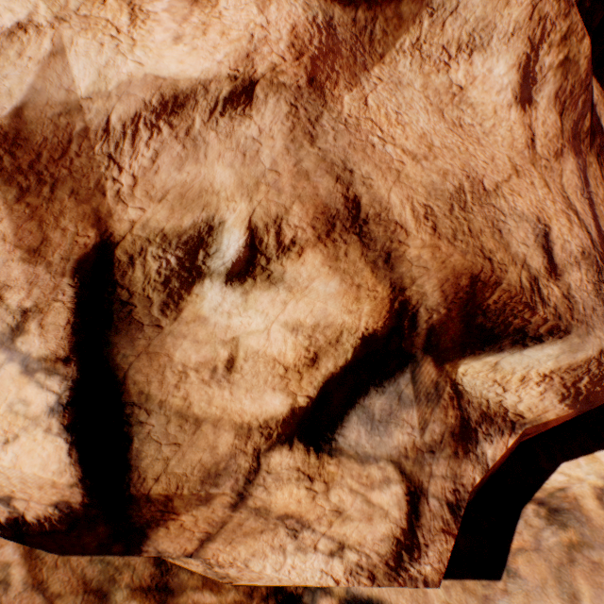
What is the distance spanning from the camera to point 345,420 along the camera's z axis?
240 cm

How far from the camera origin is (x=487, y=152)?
2768 mm

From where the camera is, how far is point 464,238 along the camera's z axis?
225 centimetres

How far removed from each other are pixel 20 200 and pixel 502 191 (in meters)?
3.55

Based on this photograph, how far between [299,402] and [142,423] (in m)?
1.10

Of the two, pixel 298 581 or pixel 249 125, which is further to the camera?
pixel 298 581

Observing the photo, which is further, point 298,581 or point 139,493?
point 298,581

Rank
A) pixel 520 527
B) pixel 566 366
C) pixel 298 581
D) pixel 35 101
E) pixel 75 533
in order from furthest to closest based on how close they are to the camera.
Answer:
pixel 520 527 → pixel 566 366 → pixel 298 581 → pixel 75 533 → pixel 35 101

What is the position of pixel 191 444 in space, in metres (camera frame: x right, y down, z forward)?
(-0.78, 1.00, 2.13)

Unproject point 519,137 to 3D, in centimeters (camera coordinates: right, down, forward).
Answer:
(211, -160, 293)

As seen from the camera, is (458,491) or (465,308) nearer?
(465,308)

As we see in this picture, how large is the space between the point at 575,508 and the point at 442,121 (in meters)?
4.36

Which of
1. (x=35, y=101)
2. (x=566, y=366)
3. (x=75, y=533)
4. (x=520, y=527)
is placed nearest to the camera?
(x=35, y=101)

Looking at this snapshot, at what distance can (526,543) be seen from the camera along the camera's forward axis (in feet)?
10.8

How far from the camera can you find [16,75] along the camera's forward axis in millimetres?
1815

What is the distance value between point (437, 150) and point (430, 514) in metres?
2.95

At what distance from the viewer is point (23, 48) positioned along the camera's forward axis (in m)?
1.82

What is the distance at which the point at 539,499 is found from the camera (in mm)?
3621

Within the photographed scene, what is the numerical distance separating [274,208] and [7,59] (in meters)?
1.80

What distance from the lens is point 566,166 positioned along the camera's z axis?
10.3 feet

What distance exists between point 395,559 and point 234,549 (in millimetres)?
1232

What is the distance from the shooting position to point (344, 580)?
90.1 inches

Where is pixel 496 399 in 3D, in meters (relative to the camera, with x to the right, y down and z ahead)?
(1.83, 0.92, 2.84)
